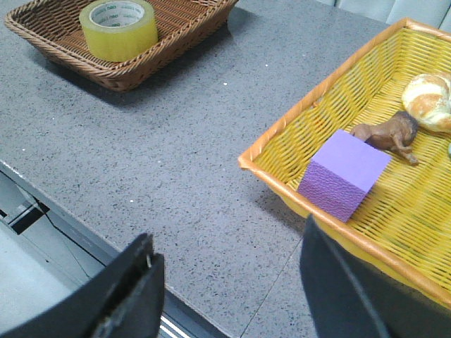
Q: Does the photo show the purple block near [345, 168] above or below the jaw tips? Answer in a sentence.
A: The purple block near [345, 168] appears above the jaw tips in the photo.
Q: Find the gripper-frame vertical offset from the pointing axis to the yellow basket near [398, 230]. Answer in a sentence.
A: For the arm to point straight at the yellow basket near [398, 230], its up/down shift in the gripper's own frame is 12.4 cm down.
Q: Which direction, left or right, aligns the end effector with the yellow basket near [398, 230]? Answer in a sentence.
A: Measured against the claw, the yellow basket near [398, 230] lies right.
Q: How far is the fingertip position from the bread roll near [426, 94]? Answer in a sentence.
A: The distance separating the bread roll near [426, 94] from the fingertips is 42.8 cm.
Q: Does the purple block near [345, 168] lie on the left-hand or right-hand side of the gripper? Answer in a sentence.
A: To bring the tool in line with the purple block near [345, 168], nudge it right.
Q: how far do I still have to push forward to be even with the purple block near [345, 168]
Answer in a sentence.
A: The purple block near [345, 168] lies ahead of the gripper tips, along the gripper axis, by 21.1 cm.
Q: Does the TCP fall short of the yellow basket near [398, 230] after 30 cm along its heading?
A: nope
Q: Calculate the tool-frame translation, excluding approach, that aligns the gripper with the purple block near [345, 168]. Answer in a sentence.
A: In the gripper's own frame, pointing the fingers straight at the purple block near [345, 168] calls for a shift of 11.2 cm right and 5.2 cm down.
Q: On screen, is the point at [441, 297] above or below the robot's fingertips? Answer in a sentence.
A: The point at [441, 297] appears below the robot's fingertips in the 2D image.
